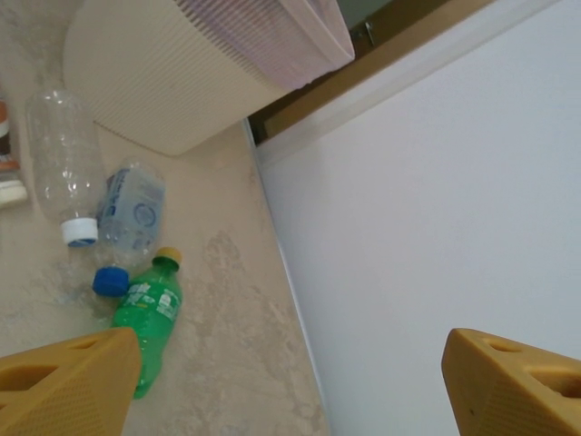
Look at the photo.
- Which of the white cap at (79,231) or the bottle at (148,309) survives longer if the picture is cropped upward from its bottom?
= the white cap
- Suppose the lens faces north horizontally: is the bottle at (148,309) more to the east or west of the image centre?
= west
